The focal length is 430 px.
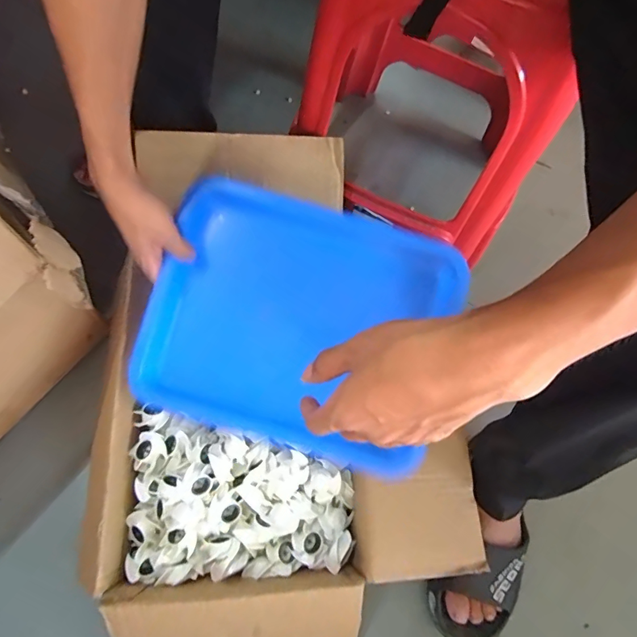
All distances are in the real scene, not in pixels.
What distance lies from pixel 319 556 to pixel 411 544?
10.6 cm

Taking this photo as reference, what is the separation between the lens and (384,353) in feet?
0.739

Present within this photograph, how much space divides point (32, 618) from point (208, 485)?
27.5 centimetres

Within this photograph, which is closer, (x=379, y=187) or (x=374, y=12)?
(x=374, y=12)

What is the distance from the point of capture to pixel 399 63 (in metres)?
0.787

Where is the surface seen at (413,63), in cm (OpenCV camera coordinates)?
(17.4, -46.5, 78.5)

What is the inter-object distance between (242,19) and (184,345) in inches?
25.27

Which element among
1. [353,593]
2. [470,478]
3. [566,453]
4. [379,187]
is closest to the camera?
[566,453]

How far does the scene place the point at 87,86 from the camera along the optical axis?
326 millimetres

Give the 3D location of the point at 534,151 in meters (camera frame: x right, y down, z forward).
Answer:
(0.241, -0.186, 0.479)

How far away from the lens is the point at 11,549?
0.525 meters

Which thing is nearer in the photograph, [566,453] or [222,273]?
[566,453]

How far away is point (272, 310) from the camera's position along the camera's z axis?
21.22 inches

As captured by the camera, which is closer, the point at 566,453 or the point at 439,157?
the point at 566,453

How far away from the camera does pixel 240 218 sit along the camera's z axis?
1.709 ft

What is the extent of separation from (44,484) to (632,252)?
658mm

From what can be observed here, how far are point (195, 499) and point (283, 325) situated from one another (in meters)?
0.222

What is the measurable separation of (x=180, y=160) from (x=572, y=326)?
48.9 centimetres

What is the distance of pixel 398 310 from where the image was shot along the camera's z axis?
52.5 cm

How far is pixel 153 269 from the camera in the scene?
465 millimetres

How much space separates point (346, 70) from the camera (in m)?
0.475

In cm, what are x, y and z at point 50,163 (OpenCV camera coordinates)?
(-43.2, -24.9, 69.2)

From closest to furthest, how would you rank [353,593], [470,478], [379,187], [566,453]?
[566,453] → [353,593] → [470,478] → [379,187]
